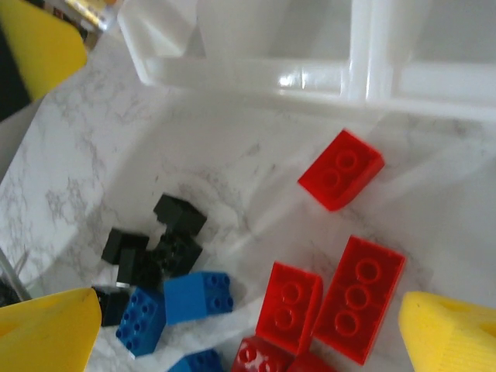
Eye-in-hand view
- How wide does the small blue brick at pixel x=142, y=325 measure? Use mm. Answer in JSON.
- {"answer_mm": 36}
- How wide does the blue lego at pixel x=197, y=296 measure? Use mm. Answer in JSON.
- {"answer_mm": 31}
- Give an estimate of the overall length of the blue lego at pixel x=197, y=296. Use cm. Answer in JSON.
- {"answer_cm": 4.9}
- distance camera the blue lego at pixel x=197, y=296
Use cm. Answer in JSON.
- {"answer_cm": 21.5}
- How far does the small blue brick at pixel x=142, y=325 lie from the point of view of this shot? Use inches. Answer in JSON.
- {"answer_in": 9.8}
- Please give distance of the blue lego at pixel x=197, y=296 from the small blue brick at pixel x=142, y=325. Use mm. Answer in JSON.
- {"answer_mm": 70}
